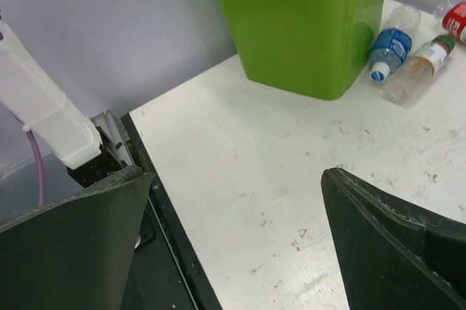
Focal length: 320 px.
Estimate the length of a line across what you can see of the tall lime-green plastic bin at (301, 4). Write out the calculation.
Physical span ≈ 29.3 cm
Opposite edges: (230, 28), (378, 28)
Apparent span = 378 - 230 = 148 px
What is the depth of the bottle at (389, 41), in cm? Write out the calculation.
Physical span ≈ 6.4 cm
Opposite edges: (378, 35), (408, 52)
Apparent span = √((408 - 378)² + (52 - 35)²) = 34 px
Distance from the camera = focal length · physical span / apparent span = 320 · 6.4 / 34 = 60.2 cm
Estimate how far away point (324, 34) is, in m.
0.509
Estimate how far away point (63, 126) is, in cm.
41.0
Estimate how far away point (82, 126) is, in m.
0.429
